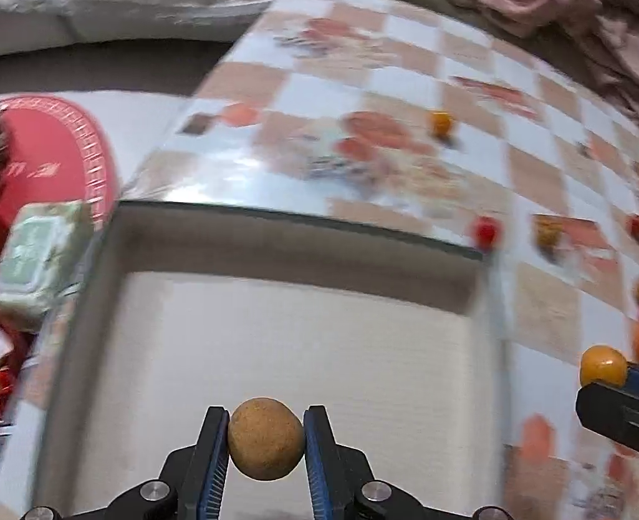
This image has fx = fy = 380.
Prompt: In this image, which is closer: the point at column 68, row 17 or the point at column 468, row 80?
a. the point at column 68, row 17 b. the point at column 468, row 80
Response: b.

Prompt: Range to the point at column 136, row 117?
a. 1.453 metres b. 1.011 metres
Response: b.

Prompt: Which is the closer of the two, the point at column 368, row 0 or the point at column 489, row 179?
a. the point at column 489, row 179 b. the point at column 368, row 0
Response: a.

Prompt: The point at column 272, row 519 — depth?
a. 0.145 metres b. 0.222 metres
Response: a.

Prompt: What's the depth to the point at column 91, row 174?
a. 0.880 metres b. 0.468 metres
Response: b.

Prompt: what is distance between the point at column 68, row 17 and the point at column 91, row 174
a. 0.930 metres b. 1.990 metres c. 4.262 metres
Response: a.

